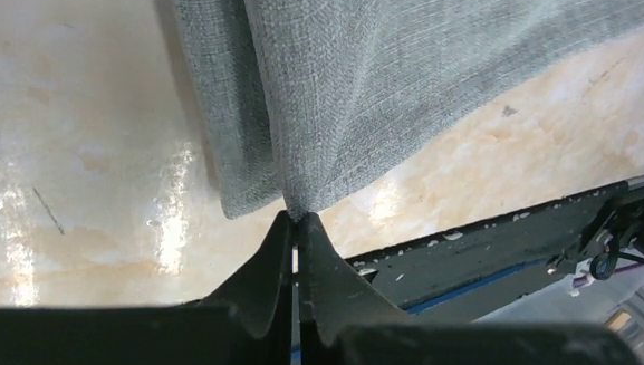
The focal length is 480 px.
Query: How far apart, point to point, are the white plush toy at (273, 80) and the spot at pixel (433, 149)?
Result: not in this picture
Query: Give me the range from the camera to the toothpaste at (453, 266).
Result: can't see any toothpaste
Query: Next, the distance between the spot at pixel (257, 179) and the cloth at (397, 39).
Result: ~6.2 cm
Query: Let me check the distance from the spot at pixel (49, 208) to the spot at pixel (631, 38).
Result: ~26.7 cm
